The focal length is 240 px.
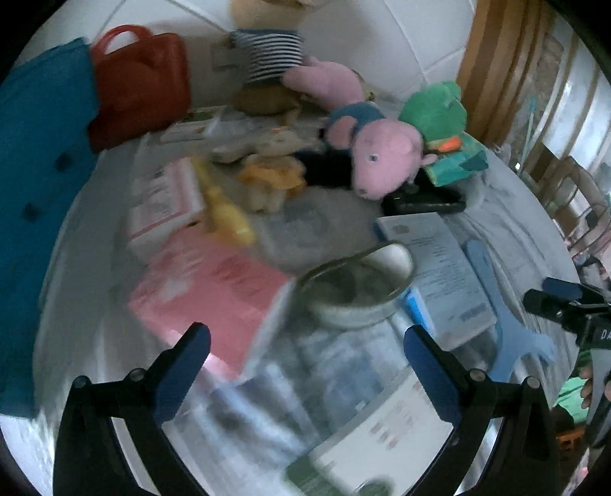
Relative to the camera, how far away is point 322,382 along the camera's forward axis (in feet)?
0.569

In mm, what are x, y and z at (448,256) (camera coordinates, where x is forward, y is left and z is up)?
(232, -162, -2)

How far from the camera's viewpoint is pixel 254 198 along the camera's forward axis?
256 millimetres

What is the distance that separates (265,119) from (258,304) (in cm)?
40.5

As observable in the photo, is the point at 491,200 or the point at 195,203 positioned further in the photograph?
the point at 491,200

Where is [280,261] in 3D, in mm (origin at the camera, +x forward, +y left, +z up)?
(236, 24, -7)

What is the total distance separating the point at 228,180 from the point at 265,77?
24.7 cm

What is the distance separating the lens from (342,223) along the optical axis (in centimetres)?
27.2

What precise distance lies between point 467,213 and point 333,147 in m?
0.235

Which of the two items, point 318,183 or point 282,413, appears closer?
point 282,413

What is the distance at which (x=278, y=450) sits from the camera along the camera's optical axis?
0.137m

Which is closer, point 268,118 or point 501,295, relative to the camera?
point 501,295

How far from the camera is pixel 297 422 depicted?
152mm

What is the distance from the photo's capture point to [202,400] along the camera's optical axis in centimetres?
15.4

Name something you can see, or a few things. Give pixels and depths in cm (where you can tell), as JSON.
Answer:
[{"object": "light blue boomerang", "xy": [508, 332]}, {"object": "grey fabric bowl", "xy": [359, 290], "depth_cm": 21.6}, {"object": "white printed box", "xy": [439, 275], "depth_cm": 21.9}, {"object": "blue crate", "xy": [38, 191]}, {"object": "pink box", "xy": [214, 294], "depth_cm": 15.1}, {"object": "pink pig", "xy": [382, 157], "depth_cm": 23.6}]

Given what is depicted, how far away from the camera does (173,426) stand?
0.135 metres

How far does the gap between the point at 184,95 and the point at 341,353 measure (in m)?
0.543

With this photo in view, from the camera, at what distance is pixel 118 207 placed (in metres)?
0.261
